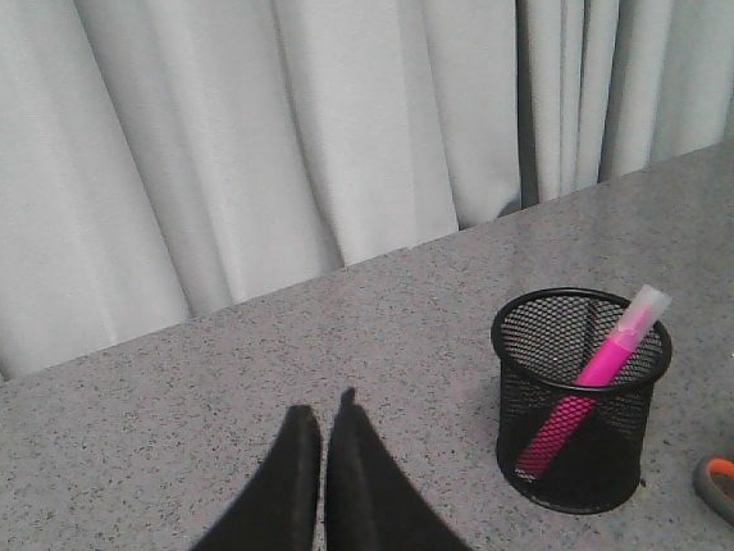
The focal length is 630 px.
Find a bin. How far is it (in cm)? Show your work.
Pixel: (525, 419)
Edge pixels: (579, 288), (586, 515)
Span in pixels = √((586 − 579)² + (515 − 288)²) = 227 px
Physical span ≈ 12.6 cm
Depth = focal length × physical span ÷ span in pixels = 630 × 12.6 ÷ 227 = 35.0 cm
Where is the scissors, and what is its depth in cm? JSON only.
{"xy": [715, 479], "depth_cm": 35.5}
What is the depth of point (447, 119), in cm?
62.5
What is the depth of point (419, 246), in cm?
62.7
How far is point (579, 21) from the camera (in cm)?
61.5
